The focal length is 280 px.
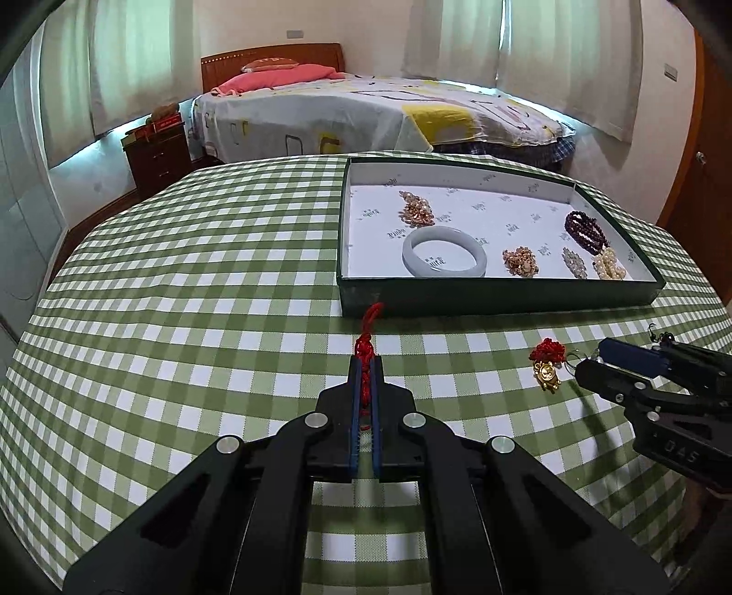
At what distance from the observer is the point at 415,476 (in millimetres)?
66

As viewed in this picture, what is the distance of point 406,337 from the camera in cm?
17.4

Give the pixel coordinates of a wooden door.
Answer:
(700, 151)

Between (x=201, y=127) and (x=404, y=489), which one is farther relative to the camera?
(x=201, y=127)

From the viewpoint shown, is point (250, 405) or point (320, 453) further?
point (250, 405)

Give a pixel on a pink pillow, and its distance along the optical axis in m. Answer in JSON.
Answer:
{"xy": [275, 80], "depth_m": 1.456}

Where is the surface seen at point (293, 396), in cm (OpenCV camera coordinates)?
(-4.0, 5.6, 14.4)

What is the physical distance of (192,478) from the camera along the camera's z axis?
0.050 metres

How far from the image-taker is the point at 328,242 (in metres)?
0.242

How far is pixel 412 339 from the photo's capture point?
0.172m

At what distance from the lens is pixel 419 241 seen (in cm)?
23.9

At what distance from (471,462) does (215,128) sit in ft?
5.694

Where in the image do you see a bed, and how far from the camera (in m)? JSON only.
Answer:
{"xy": [366, 110], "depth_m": 0.497}

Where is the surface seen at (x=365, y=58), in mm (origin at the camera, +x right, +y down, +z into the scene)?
(-9, -2196, 1934)

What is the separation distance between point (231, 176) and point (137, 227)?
16.1 cm

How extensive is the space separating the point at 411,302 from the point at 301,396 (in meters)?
0.085

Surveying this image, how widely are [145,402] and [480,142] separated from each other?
30.56 inches

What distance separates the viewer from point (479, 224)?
268 millimetres

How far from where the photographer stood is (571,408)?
0.132m

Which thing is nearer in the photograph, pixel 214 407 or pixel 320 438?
pixel 320 438

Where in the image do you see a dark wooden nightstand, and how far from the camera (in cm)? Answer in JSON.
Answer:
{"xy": [158, 156], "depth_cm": 135.0}
